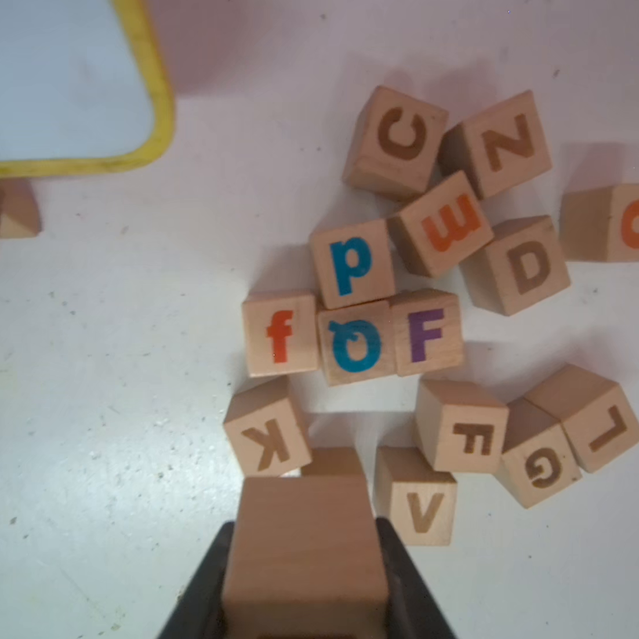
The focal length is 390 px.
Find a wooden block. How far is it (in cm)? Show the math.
Pixel: (307, 591)
Opposite edges: (227, 572), (384, 572)
Size in pixels = 384 − 227 = 157 px
Physical size ≈ 3.0 cm
Depth = focal length × physical size / size in pixels = 390 × 3.0 / 157 = 7.5 cm
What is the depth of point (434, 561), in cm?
21.3
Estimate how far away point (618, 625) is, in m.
0.228
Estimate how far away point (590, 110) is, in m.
0.182
